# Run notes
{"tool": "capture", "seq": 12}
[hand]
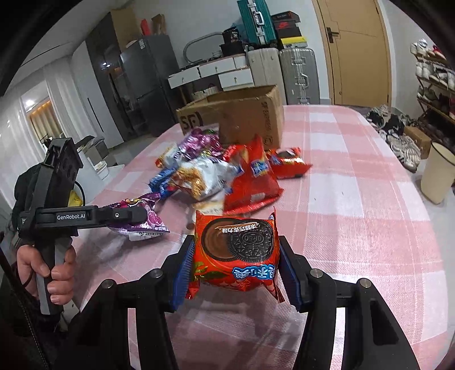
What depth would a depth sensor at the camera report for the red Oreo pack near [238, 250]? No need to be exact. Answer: ~101 millimetres
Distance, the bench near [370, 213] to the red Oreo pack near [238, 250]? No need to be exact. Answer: ~206 millimetres
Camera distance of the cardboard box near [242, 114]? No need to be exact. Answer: ~320 millimetres
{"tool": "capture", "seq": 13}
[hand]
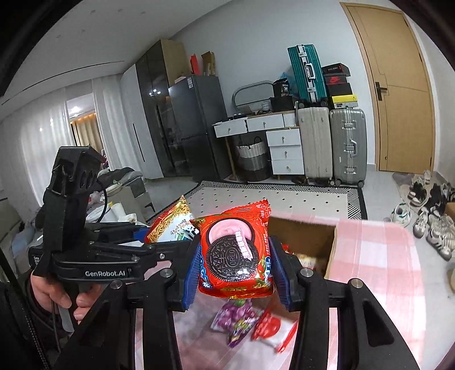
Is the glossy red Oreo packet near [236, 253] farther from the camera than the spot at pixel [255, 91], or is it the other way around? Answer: The spot at pixel [255, 91]
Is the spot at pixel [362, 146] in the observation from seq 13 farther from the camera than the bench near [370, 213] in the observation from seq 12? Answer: Yep
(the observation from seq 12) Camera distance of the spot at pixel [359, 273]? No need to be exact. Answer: ~141 millimetres
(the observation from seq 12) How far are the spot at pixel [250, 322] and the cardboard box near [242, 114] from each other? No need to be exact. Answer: ~340 millimetres
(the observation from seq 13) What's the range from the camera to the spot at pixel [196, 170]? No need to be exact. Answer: ~2896 millimetres
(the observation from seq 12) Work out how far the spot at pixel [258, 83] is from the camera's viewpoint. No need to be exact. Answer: ~1812 millimetres
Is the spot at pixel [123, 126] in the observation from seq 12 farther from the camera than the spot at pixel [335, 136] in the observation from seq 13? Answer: Yep
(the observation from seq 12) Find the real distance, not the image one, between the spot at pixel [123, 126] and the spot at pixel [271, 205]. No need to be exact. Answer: ~3652 millimetres
